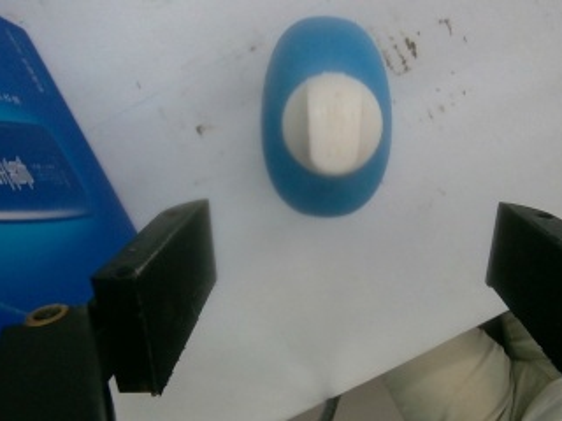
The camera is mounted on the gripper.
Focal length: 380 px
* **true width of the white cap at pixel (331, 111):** 0.031 m.
